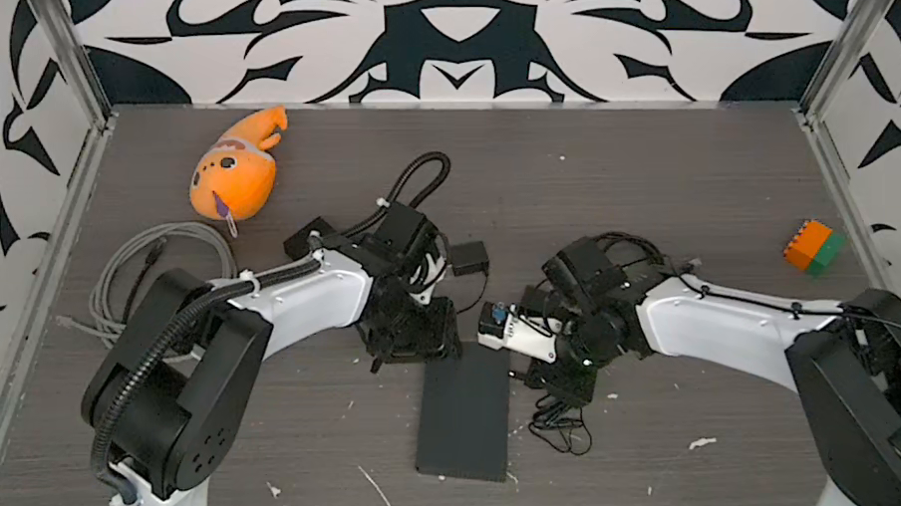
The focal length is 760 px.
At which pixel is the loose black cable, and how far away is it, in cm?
(157, 244), 105.2 cm
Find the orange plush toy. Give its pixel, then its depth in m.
(233, 179), 1.037 m
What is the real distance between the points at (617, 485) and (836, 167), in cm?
69.4
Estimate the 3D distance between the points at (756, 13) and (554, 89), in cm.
32.9
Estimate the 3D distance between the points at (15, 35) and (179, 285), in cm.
70.9
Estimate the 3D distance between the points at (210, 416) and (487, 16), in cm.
80.8
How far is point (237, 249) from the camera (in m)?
1.048
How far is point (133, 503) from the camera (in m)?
0.539
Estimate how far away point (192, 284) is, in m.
0.542
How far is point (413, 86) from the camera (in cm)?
126.2
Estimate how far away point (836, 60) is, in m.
1.192
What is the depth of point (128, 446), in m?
0.506
